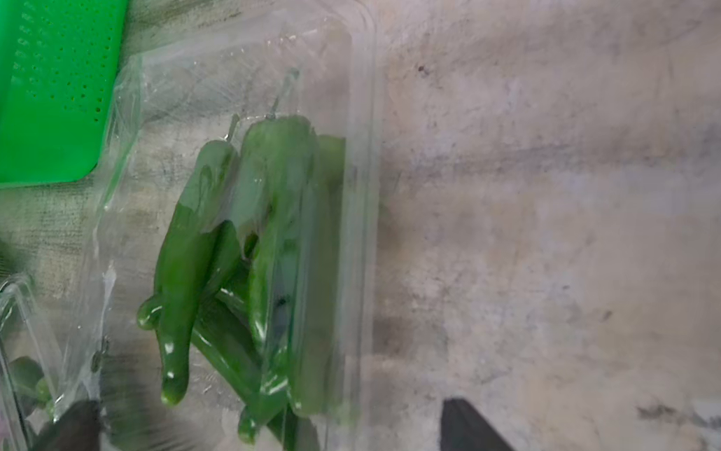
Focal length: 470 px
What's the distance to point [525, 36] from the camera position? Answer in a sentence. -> Seen from the camera, point [525, 36] lies at a depth of 191 mm.
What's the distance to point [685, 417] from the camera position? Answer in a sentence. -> Seen from the camera, point [685, 417] lies at a depth of 161 mm.
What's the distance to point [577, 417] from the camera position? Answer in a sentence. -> Seen from the camera, point [577, 417] lies at a depth of 172 mm.
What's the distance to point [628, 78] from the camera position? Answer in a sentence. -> Seen from the camera, point [628, 78] lies at a depth of 175 mm.
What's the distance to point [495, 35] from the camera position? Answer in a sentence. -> Seen from the camera, point [495, 35] lies at a depth of 196 mm.
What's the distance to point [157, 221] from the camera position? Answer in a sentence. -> Seen from the camera, point [157, 221] lies at a depth of 275 mm.
